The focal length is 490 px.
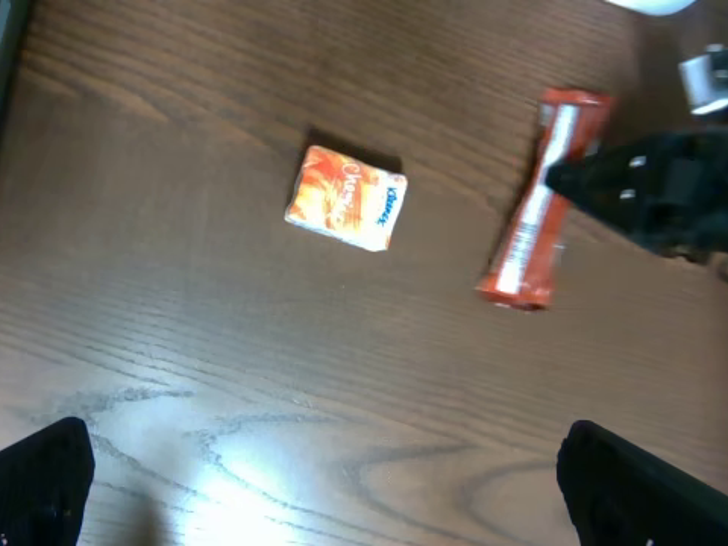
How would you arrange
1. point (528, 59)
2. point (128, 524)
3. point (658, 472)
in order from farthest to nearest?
point (528, 59)
point (128, 524)
point (658, 472)

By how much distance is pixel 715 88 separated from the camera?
31.7 cm

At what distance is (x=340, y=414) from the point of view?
1.233ft

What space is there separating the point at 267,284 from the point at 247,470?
0.463ft

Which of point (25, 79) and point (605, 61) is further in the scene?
point (605, 61)

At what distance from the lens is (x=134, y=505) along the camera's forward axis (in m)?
0.344

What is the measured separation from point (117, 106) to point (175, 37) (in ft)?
0.208

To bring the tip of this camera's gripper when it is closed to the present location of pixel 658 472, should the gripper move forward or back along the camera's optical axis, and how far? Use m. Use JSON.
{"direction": "back", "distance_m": 0.020}

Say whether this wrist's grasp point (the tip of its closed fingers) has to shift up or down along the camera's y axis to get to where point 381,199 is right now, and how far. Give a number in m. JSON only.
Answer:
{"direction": "up", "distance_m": 0.085}

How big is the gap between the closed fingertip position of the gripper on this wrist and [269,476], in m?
0.303

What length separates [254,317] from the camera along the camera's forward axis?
0.356 m

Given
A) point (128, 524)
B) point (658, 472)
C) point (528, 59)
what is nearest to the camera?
point (658, 472)

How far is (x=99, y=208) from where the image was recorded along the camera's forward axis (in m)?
0.327

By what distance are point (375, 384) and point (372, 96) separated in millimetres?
217

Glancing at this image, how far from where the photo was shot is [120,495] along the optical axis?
0.341 m

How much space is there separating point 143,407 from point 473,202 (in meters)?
0.291

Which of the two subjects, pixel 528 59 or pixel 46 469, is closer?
pixel 46 469

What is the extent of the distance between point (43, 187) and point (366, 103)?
9.26 inches

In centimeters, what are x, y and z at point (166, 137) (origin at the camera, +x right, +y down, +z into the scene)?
(-13.9, -9.5, 33.4)

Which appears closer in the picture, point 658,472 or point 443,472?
point 658,472

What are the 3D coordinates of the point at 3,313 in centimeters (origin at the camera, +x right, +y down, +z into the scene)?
(-24.8, 2.8, 31.6)

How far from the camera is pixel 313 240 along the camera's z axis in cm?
36.3

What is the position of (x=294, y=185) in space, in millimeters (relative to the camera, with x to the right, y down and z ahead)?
(-51, -64, 357)

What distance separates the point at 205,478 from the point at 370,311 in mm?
175

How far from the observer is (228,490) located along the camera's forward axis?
14.15 inches

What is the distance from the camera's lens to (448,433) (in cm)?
39.7

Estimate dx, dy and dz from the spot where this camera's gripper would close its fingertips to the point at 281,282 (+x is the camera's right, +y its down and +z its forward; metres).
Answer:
(-0.052, -0.027, 0.265)
